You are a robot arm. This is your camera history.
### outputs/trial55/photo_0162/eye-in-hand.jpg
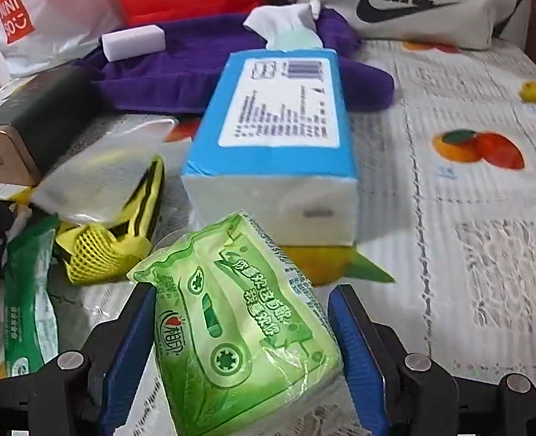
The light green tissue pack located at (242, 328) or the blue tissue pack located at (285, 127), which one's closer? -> The light green tissue pack.
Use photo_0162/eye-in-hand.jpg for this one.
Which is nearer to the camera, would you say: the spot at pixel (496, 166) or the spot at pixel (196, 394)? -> The spot at pixel (196, 394).
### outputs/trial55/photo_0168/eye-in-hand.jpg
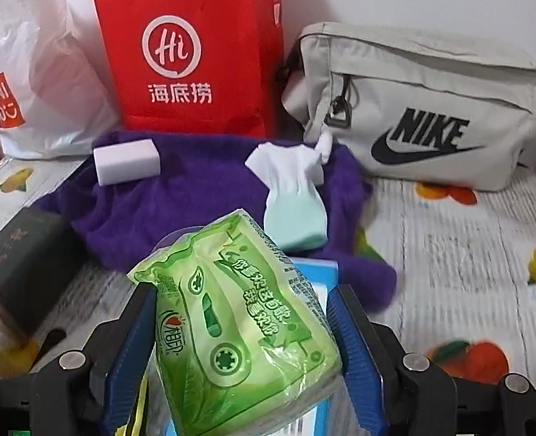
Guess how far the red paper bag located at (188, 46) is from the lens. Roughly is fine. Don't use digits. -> Forty centimetres.
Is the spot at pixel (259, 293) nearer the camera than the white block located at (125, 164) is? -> Yes.
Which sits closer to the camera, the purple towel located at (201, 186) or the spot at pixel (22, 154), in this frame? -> The purple towel located at (201, 186).
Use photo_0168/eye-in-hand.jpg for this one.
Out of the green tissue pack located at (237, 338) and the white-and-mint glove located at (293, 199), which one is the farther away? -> The white-and-mint glove.
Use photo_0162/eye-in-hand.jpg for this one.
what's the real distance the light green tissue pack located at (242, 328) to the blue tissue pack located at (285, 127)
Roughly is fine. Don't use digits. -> Twelve centimetres.
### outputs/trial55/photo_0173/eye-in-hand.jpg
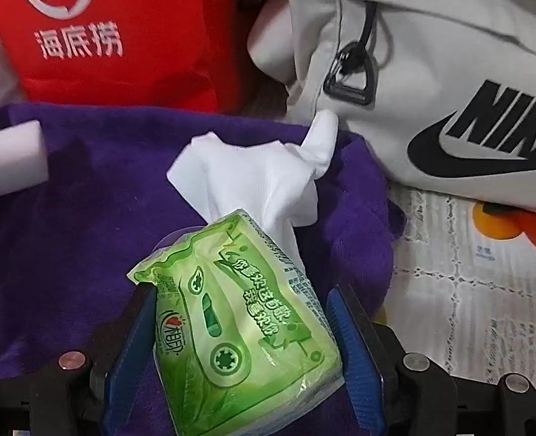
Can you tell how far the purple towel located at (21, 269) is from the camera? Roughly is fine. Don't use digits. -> Twenty centimetres.
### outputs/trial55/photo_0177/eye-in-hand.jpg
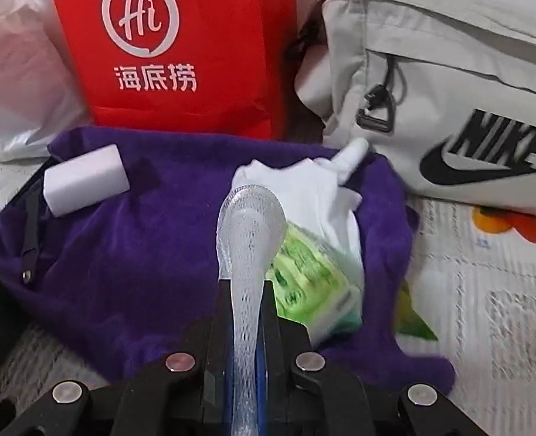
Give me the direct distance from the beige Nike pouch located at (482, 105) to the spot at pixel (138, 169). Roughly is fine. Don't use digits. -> Thirty-two centimetres.
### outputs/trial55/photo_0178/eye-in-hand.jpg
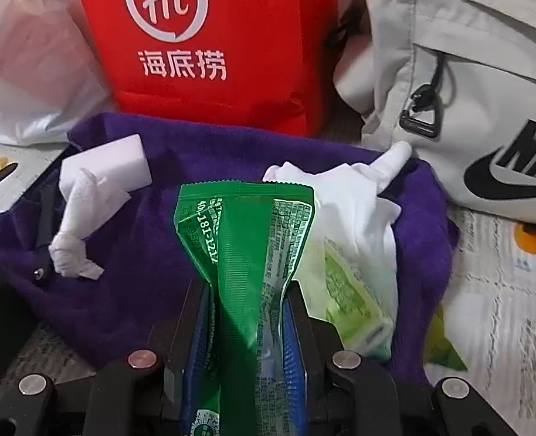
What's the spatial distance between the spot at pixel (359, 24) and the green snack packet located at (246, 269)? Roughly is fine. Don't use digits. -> Twenty-eight centimetres.
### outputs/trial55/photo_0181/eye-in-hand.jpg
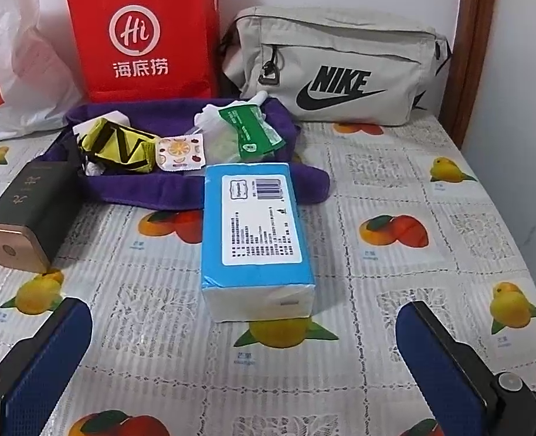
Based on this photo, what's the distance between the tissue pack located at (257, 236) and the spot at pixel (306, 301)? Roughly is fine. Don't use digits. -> Seven centimetres.
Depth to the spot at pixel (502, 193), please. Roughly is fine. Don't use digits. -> Fifty-eight centimetres.
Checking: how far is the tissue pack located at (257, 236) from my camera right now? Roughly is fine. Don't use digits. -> Thirty-one centimetres.
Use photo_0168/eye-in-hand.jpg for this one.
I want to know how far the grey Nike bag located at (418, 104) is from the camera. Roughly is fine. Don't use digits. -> Thirty-seven centimetres.
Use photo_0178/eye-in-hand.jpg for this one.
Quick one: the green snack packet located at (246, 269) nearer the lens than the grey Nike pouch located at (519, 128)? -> Yes.
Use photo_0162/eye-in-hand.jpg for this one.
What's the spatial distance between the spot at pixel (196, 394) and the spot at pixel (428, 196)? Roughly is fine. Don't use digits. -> Twenty centimetres.
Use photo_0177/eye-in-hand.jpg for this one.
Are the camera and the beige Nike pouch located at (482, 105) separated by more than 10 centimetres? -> Yes.
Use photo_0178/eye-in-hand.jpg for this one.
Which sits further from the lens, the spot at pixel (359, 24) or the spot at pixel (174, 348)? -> The spot at pixel (359, 24).
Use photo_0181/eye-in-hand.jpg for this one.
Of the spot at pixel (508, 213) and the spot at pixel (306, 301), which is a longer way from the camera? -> The spot at pixel (508, 213).
